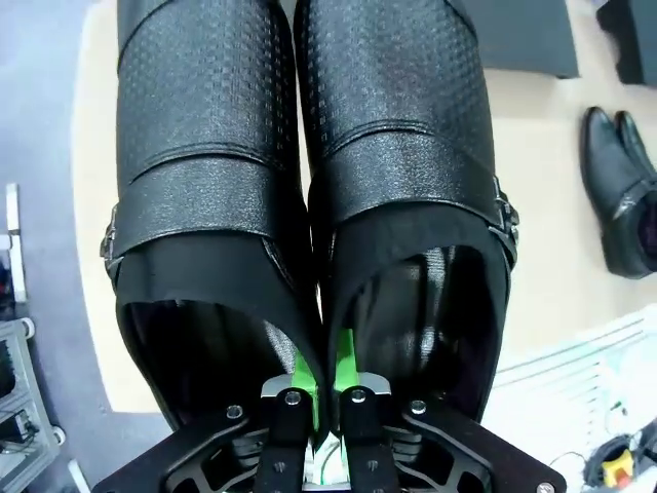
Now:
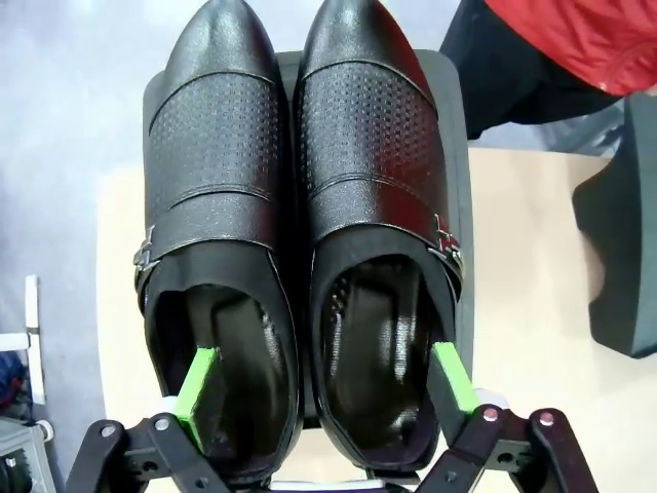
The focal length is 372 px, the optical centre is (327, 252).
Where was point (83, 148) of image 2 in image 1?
[56, 65]
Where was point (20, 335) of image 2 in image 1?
[2, 237]
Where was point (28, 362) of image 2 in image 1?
[10, 263]
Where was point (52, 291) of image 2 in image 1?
[31, 192]
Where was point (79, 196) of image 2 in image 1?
[54, 105]
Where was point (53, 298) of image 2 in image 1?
[32, 198]
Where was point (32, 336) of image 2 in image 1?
[13, 237]
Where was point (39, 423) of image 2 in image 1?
[21, 320]
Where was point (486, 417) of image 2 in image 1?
on the gripper
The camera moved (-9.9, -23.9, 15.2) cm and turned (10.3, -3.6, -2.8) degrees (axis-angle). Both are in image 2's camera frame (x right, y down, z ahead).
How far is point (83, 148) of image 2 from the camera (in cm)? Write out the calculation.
Same point in image 1: (56, 65)
Lens distortion: too large to triangulate
Depth ≈ 126.6 cm
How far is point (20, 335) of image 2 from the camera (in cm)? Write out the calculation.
Same point in image 1: (2, 237)
Lens distortion: too large to triangulate
Depth ≈ 104.9 cm
